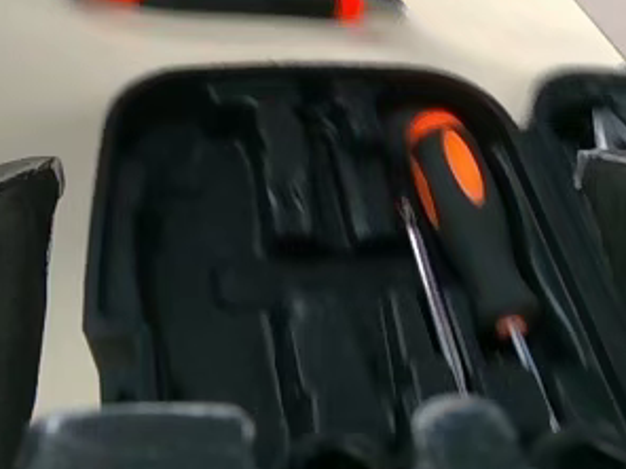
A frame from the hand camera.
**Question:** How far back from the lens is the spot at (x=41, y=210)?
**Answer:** 3.7 inches

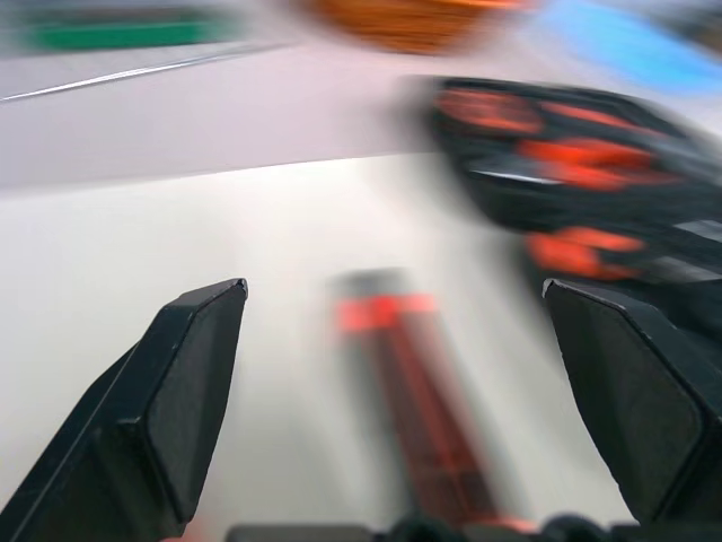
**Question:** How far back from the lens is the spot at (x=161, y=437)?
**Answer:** 2.5 inches

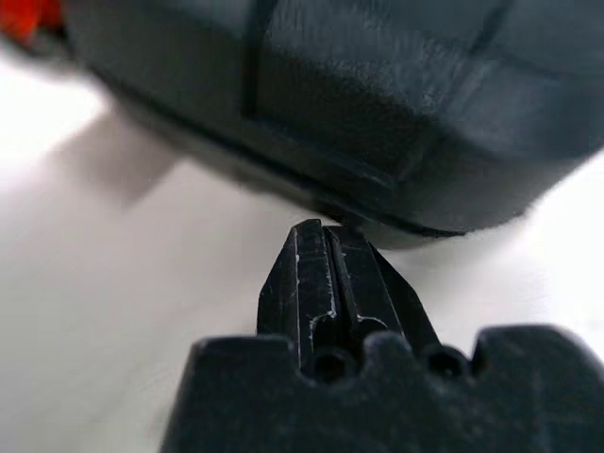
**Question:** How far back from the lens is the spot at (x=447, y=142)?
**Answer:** 2.7 inches

